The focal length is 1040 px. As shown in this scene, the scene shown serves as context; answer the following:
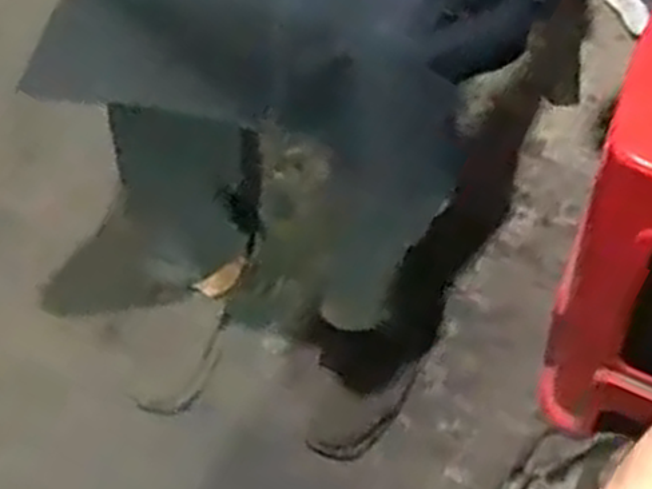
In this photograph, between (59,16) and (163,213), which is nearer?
(59,16)

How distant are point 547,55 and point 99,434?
0.789 metres

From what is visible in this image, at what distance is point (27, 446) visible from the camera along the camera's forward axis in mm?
1301

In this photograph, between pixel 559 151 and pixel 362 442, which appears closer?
pixel 362 442

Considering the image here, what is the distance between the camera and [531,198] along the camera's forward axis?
1.364 metres

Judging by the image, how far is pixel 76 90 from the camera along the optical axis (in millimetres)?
1040

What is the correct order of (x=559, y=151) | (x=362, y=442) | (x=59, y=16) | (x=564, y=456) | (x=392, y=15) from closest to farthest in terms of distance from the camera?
(x=564, y=456) < (x=59, y=16) < (x=392, y=15) < (x=362, y=442) < (x=559, y=151)

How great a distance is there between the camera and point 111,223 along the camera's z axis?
4.181 feet

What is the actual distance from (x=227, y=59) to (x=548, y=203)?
51.8 centimetres

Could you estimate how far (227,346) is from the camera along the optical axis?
1276 mm

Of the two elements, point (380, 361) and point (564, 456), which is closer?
point (564, 456)

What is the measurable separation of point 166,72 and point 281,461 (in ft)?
1.518

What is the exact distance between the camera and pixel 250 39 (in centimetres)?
105.9

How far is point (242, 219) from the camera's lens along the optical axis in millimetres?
1282

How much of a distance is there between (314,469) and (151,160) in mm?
404

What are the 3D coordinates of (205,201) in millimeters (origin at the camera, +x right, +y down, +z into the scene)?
(-142, -53, 1271)

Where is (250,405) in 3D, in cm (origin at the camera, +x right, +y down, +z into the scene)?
(-8.5, 18.6, 125.6)

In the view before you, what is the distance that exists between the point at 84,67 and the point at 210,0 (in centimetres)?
13.8

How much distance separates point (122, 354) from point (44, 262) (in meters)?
0.185

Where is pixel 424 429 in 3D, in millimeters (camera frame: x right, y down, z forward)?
(119, 221, 1261)

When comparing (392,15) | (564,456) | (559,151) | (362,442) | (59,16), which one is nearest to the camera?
(564,456)

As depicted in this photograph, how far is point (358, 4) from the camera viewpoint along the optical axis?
1.107 metres

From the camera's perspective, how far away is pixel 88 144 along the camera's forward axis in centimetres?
143.9
